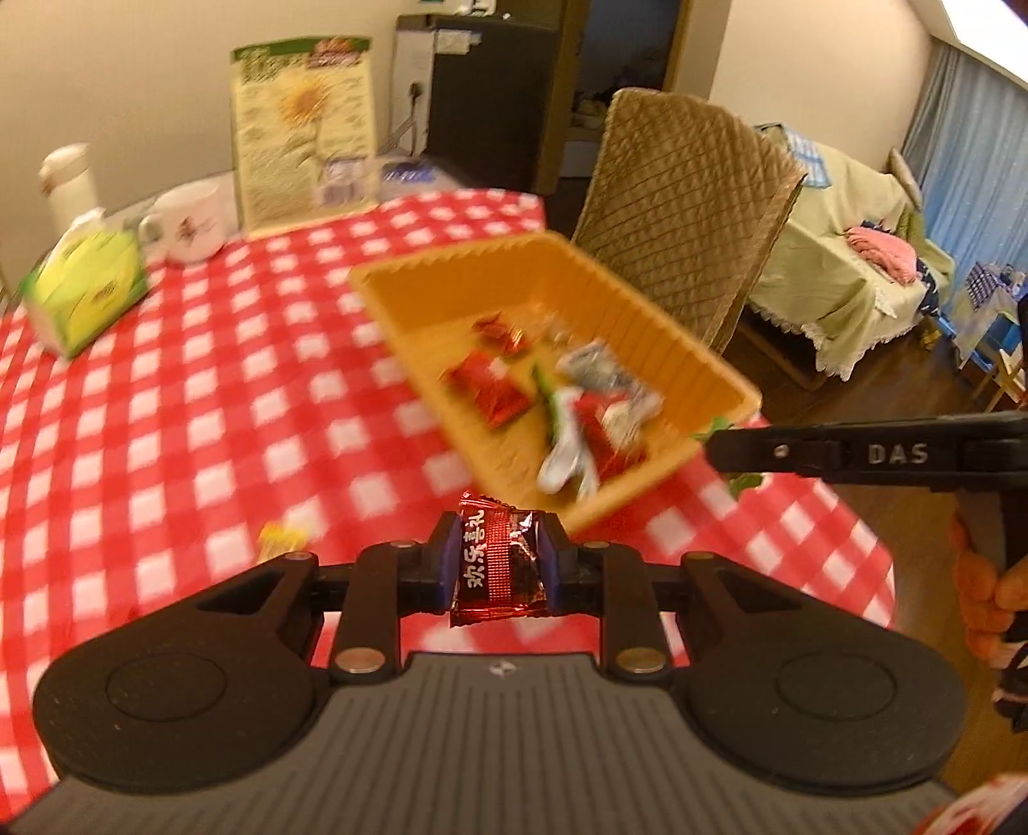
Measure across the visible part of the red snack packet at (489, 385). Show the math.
Physical span ≈ 6.0 cm
Edges: (466, 357), (515, 416)
Span in pixels = √((515 - 466)² + (416 - 357)²) = 77 px
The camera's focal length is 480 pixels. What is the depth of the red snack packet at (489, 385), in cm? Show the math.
Distance = focal length · physical span / span in pixels = 480 · 6.0 / 77 = 37.4 cm
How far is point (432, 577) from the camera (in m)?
0.09
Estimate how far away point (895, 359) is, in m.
2.12
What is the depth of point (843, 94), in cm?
175.3
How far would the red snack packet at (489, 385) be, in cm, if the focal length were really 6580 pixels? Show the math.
Distance = focal length · physical span / span in pixels = 6580 · 6.0 / 77 = 512.7 cm
